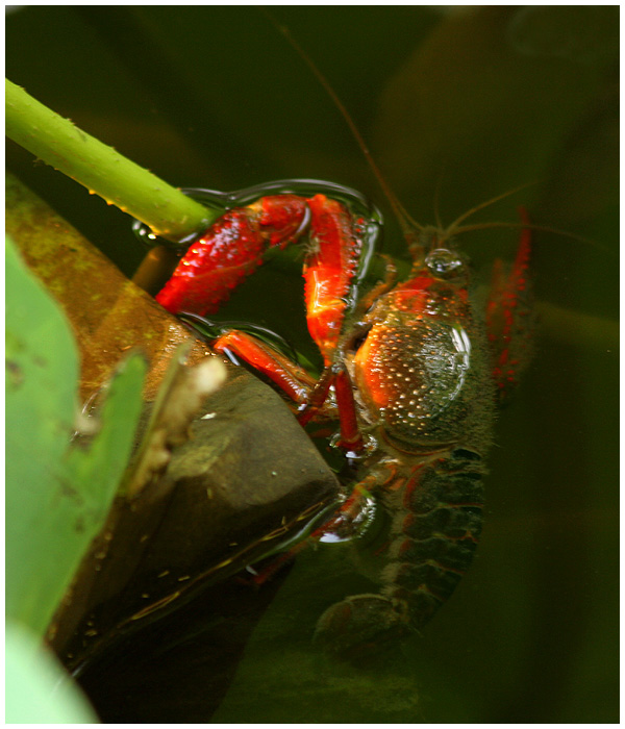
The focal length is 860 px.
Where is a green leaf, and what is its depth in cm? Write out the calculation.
Location: (47, 449)
Endpoints: (9, 243), (44, 630)
Apparent span = sqrt((44 - 9)^2 + (630 - 243)^2) = 389 px
Real span ≈ 8.0 cm
Distance = focal length * real span / apparent span = 860 * 8.0 / 389 = 17.7 cm
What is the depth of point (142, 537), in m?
0.23
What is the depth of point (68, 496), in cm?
18.0
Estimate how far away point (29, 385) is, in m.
0.17
